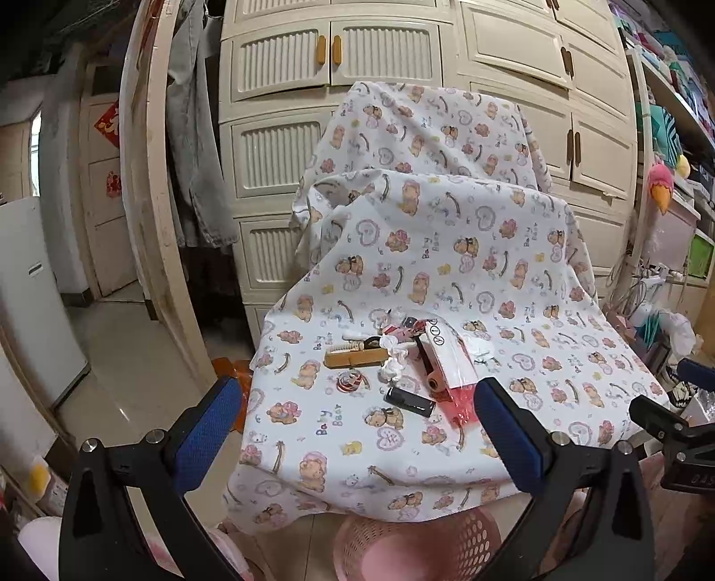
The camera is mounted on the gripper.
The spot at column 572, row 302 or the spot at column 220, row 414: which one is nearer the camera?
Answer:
The spot at column 220, row 414
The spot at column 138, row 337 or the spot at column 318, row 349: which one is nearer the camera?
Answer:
The spot at column 318, row 349
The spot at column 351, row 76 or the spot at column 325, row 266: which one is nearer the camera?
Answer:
The spot at column 325, row 266
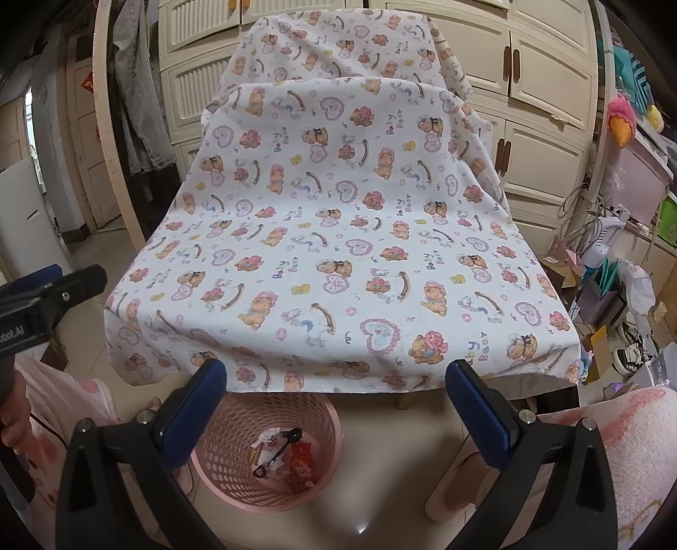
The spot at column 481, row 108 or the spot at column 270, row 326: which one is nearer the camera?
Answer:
The spot at column 270, row 326
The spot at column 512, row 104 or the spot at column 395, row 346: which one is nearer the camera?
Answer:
The spot at column 395, row 346
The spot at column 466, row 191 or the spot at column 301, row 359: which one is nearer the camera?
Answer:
The spot at column 301, row 359
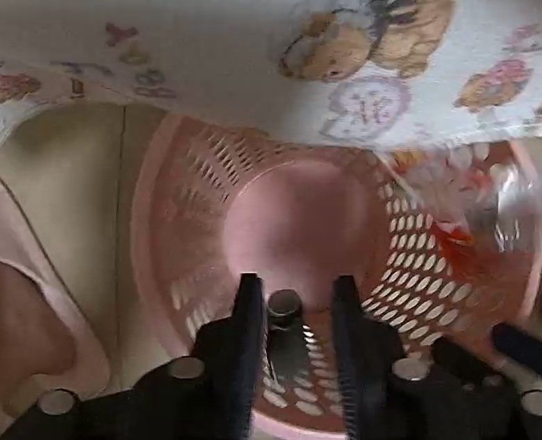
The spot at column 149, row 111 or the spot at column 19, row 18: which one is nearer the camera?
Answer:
The spot at column 19, row 18
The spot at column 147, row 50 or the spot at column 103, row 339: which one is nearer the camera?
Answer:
The spot at column 147, row 50
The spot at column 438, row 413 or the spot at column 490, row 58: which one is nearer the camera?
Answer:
The spot at column 438, row 413
